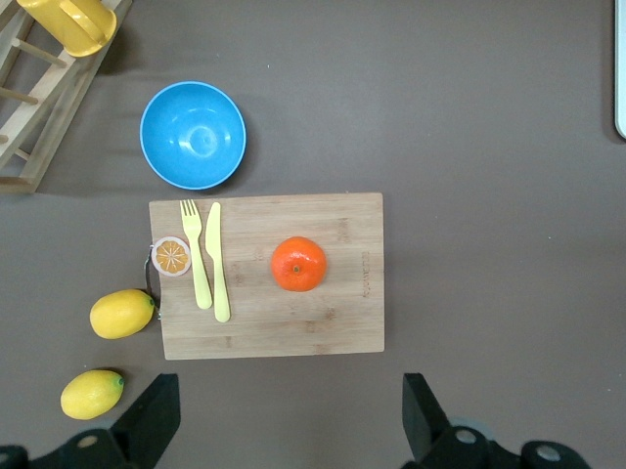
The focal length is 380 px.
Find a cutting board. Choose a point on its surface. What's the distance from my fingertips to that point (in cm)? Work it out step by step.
Where the fingertips would meet: pixel (292, 381), depth: about 16.4 cm
Cutting board: pixel (335, 318), depth: about 55.8 cm
Forward = object depth - fingertip depth = 55.8 - 16.4 = 39.4 cm
Right of the fingertips: about 4.0 cm
Down from the fingertips: about 5.4 cm
Straight-line distance = sqrt(forward^2 + right^2 + down^2) = sqrt(39.4^2 + 4.0^2 + 5.4^2) = 40.0 cm
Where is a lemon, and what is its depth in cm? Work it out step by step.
Pixel: (120, 313)
Edges: (115, 293), (129, 334)
Size in pixels = sqrt((129 - 115)^2 + (334 - 293)^2) = 43 px
Physical size: about 6.1 cm
Depth = focal length * physical size / size in pixels = 380 * 6.1 / 43 = 53.9 cm
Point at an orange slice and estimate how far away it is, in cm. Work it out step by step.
Pixel: (170, 254)
Edges: (170, 236), (170, 276)
Size in pixels = 276 - 236 = 40 px
Physical size: about 5.6 cm
Depth = focal length * physical size / size in pixels = 380 * 5.6 / 40 = 53.2 cm
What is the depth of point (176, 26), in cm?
51.1
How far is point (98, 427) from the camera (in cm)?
59.2
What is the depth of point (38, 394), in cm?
58.1
